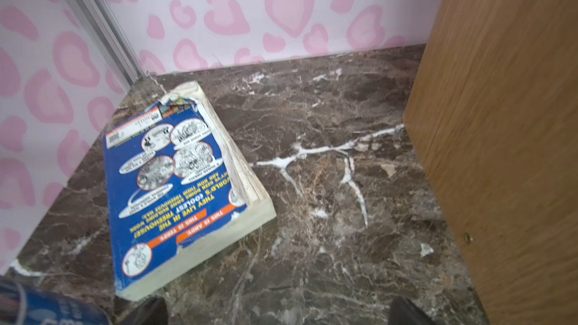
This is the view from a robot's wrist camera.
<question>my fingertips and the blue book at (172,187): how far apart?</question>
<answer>~15.4 centimeters</answer>
